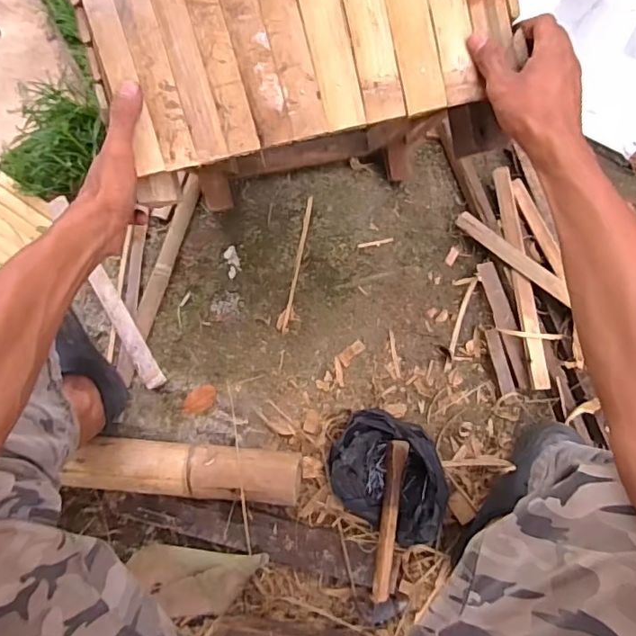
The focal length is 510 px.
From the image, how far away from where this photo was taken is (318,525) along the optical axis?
0.788 m

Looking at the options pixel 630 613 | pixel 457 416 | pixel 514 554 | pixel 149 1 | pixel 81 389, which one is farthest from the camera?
pixel 457 416

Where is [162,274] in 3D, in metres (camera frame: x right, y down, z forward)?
(-0.266, -0.077, 0.894)

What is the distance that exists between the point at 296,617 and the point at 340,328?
1.454 feet

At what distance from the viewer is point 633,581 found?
0.299m

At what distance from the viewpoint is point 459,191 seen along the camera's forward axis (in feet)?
2.975

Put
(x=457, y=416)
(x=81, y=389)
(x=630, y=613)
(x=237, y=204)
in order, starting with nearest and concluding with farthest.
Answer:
1. (x=630, y=613)
2. (x=81, y=389)
3. (x=457, y=416)
4. (x=237, y=204)

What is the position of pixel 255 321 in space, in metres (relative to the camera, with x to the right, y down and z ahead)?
(-0.105, 0.004, 0.875)

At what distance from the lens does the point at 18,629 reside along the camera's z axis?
34.9 centimetres

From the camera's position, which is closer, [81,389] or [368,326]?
[81,389]

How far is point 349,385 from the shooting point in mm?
842

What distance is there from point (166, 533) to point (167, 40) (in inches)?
28.28

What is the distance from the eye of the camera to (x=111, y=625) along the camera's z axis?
42.2cm

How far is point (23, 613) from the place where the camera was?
0.355 meters

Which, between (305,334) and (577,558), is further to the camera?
(305,334)

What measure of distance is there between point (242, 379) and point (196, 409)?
0.283 ft

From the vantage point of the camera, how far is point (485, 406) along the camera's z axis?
81.8 centimetres

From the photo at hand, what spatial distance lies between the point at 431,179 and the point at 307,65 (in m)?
0.539

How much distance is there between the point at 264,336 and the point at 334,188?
0.982 ft

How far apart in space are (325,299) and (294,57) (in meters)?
0.483

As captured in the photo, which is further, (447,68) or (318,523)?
(318,523)

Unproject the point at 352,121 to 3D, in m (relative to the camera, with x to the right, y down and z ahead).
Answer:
(0.031, -0.175, 0.447)

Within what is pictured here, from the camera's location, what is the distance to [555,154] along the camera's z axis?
37.4 cm
